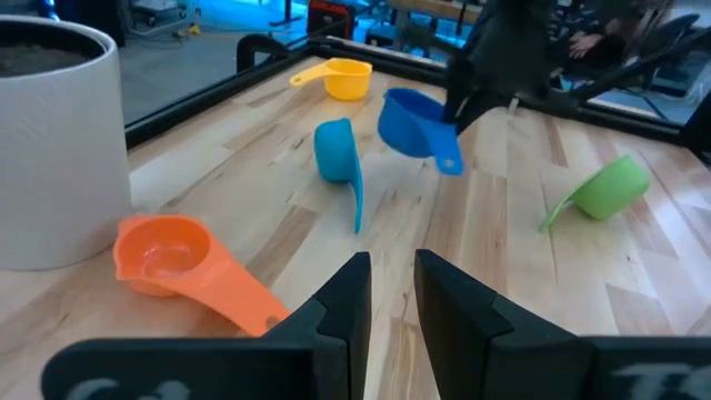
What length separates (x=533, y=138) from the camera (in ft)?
1.887

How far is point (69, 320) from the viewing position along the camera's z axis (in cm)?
22.8

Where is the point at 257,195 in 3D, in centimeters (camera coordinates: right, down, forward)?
(-10.1, -0.9, 35.5)

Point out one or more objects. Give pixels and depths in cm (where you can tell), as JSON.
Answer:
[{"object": "blue measuring cup", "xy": [409, 120]}, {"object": "light blue cup", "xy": [337, 150], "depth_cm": 35.6}, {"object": "white plant pot", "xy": [54, 145], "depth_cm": 21.1}]

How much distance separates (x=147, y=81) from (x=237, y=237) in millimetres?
2762

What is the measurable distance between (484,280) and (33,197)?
32.8 centimetres

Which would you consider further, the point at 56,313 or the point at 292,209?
the point at 292,209

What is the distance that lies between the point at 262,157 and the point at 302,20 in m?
3.950

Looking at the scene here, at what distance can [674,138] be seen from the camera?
0.643m

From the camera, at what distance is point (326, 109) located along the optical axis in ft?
1.788

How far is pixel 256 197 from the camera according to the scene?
13.91 inches

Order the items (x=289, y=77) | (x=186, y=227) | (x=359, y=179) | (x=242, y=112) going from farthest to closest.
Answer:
(x=289, y=77) → (x=242, y=112) → (x=359, y=179) → (x=186, y=227)

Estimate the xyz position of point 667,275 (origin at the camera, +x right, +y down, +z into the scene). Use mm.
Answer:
(301, 70, 348)

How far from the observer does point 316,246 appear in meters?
0.311

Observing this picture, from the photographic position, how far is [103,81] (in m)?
0.225

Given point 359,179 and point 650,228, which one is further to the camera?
point 650,228

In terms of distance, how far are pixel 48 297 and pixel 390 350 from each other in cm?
23.2

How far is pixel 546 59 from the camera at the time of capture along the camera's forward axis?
297 mm
